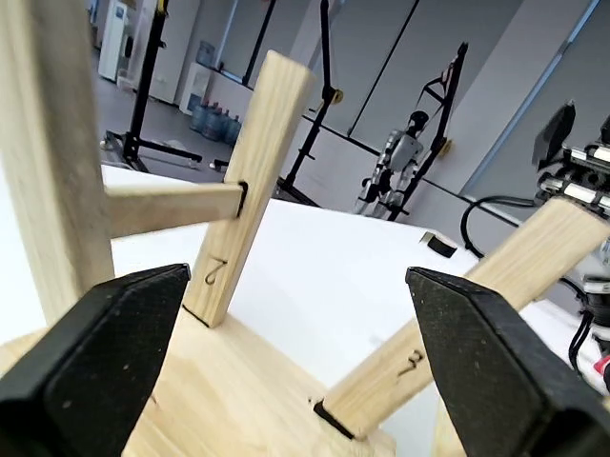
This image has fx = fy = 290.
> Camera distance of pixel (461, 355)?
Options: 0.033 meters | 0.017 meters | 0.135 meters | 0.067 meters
0.067 meters
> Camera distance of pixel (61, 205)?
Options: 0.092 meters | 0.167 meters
0.092 meters
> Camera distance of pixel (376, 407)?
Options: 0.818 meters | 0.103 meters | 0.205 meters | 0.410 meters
0.205 meters
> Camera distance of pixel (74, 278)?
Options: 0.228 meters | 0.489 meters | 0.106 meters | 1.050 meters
0.106 meters
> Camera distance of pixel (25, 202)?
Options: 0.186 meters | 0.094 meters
0.094 meters
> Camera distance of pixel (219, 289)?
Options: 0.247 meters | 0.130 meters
0.247 meters
